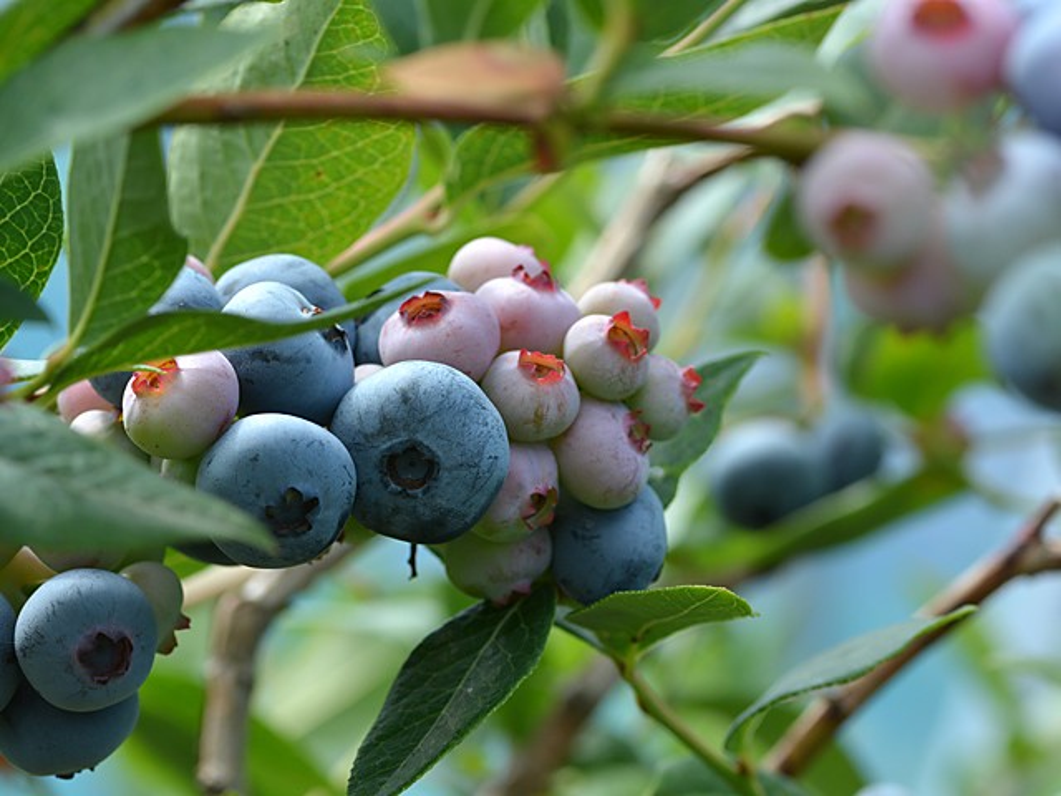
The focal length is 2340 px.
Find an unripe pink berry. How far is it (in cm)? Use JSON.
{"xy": [443, 332], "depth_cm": 21.8}
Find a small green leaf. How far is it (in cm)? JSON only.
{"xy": [842, 665], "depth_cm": 25.4}
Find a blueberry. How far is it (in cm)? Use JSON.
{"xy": [423, 451], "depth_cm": 21.1}
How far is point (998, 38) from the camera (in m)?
0.346
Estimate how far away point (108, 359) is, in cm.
20.0
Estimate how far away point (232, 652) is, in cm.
33.4
